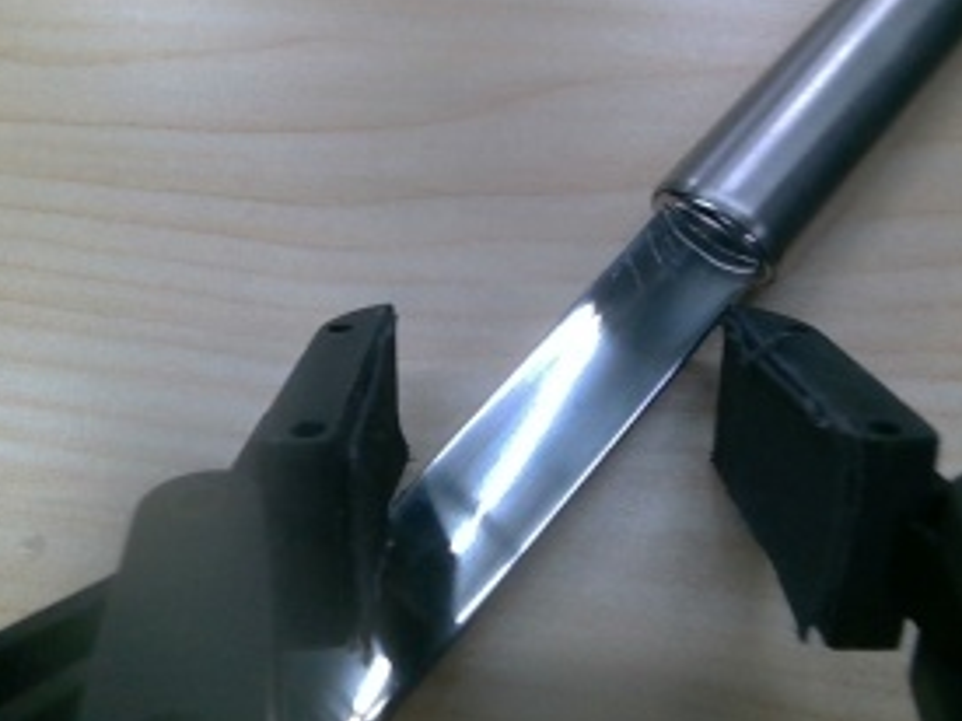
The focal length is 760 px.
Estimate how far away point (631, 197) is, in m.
0.122
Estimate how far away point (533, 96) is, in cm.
13.1
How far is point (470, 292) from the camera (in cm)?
11.7
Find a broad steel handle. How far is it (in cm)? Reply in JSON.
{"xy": [764, 169], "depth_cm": 10.4}
